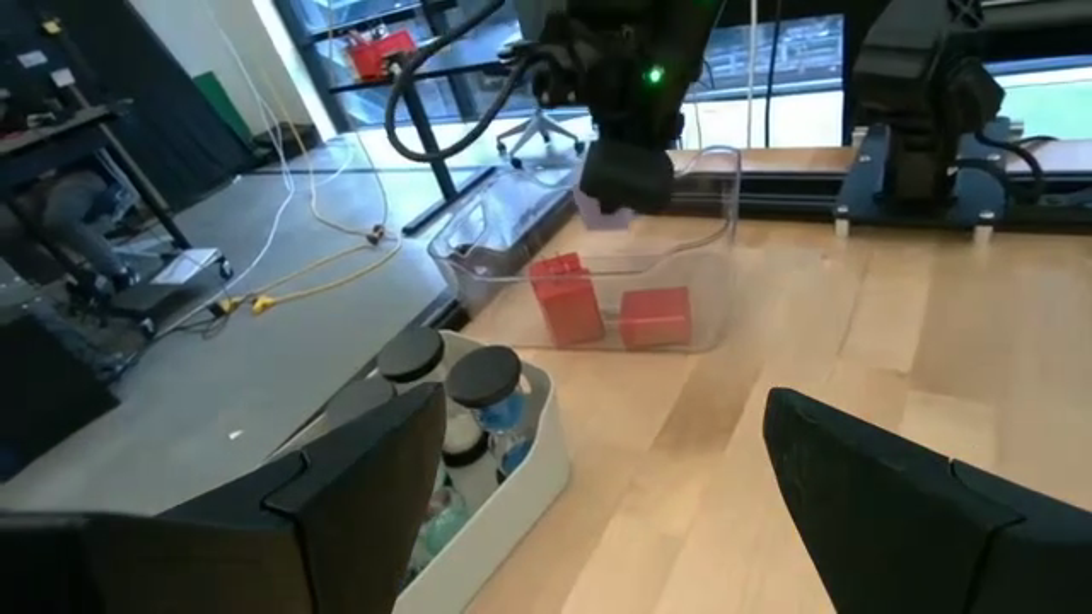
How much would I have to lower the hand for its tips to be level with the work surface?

~0.232 meters.

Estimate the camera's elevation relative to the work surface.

~0.312 meters.

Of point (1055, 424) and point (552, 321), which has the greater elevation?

Point (552, 321).

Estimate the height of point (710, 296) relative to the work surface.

~0.050 meters.

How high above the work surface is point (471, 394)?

~0.102 meters.

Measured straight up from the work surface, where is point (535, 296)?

~0.057 meters.

